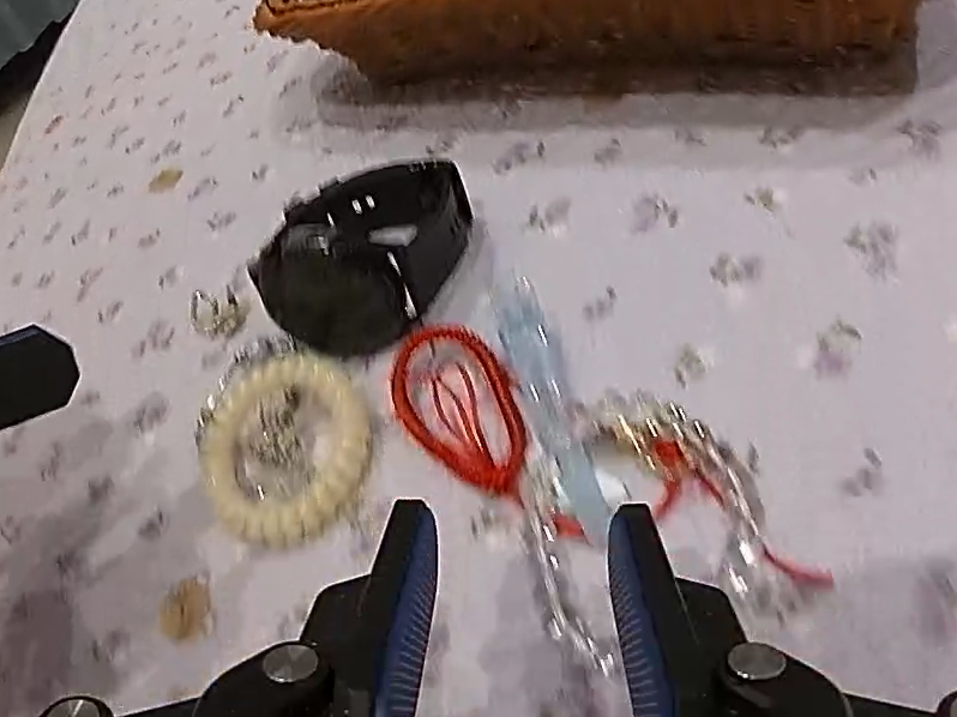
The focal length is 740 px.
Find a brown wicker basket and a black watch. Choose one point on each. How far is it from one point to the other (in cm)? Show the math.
Brown wicker basket: pixel (646, 6), depth ~ 23.2 cm
Black watch: pixel (365, 263), depth ~ 20.3 cm
Gap in the image plane ~ 12.6 cm
Depth gap = 23.2 - 20.3 = 2.9 cm
Straight-line distance = sqrt(gap in the image plane**2 + depth gap**2) = sqrt(12.6**2 + 2.9**2) = 12.9 cm
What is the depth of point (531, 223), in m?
0.24
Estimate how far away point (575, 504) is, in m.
0.17
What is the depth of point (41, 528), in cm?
21.7
